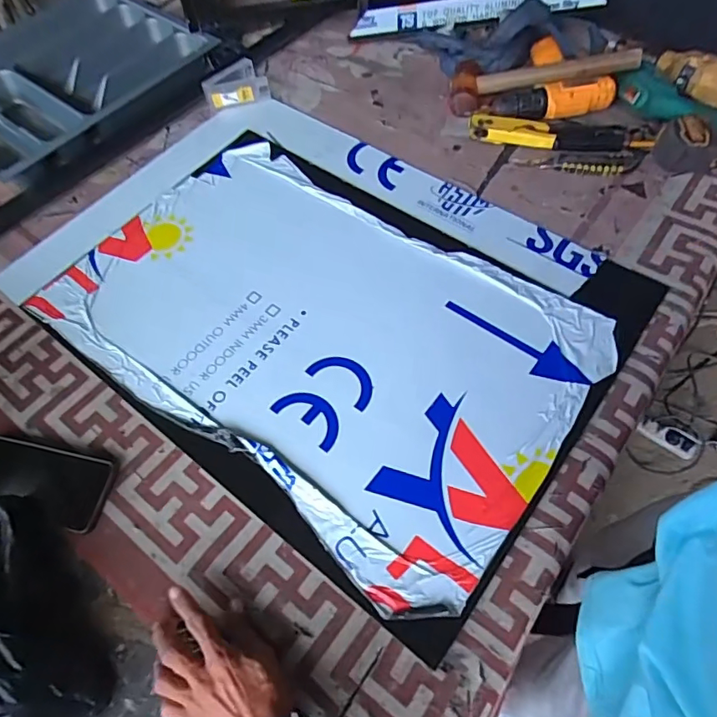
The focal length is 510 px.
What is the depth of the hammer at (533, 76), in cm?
82.4
